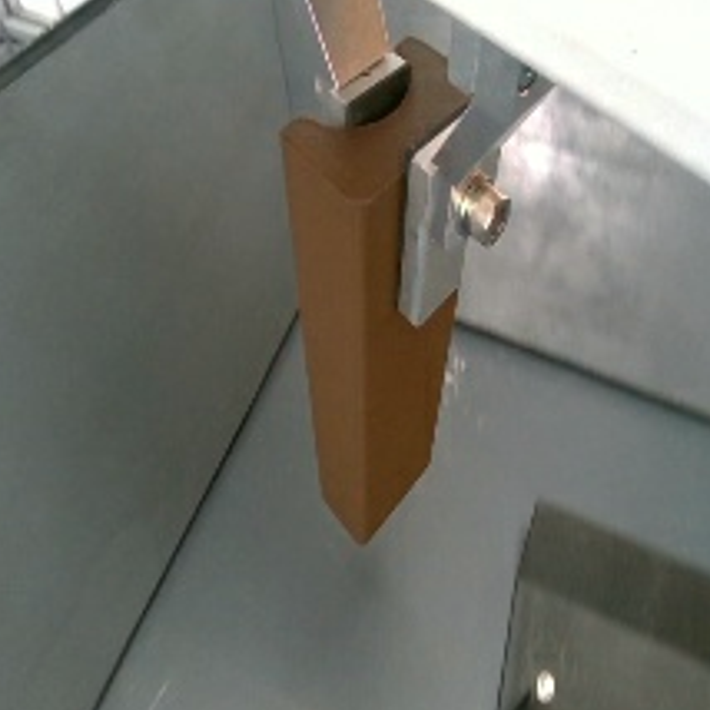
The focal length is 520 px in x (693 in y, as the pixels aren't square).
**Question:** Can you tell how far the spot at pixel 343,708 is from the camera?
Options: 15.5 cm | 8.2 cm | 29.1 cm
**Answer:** 29.1 cm

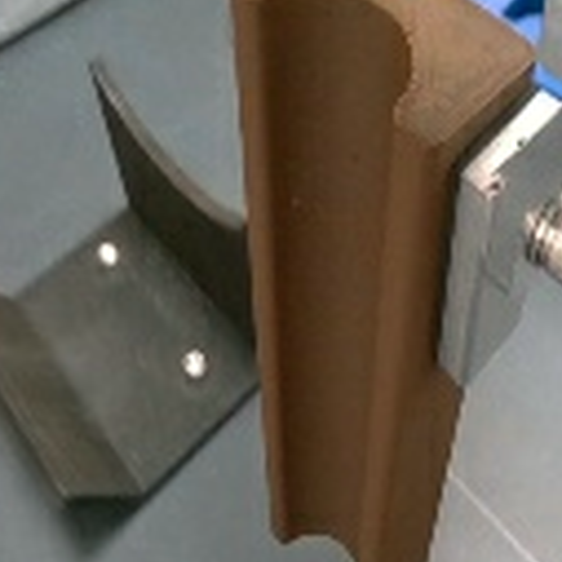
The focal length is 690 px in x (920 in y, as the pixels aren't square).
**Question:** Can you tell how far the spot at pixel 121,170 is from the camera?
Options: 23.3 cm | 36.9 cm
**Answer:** 36.9 cm

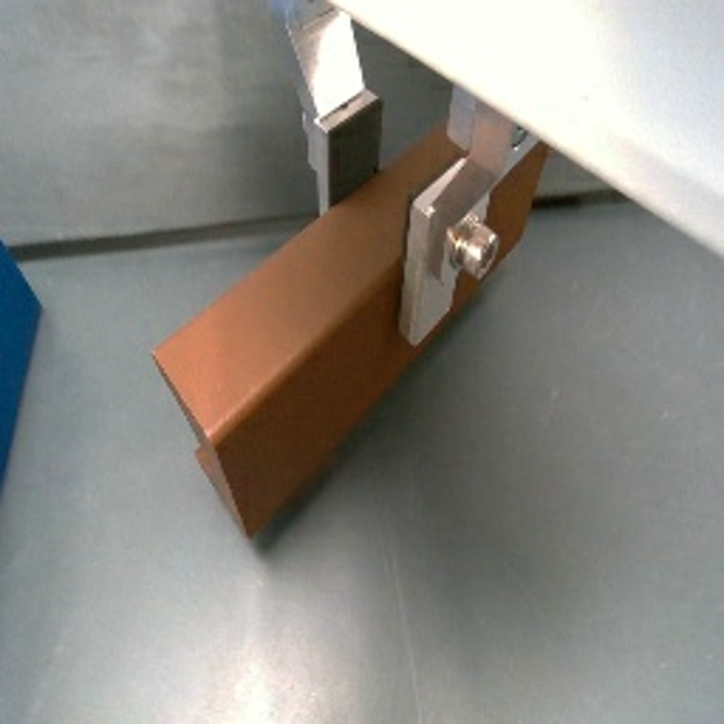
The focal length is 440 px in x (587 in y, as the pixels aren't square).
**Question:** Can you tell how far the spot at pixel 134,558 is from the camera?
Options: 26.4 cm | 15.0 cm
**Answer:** 15.0 cm

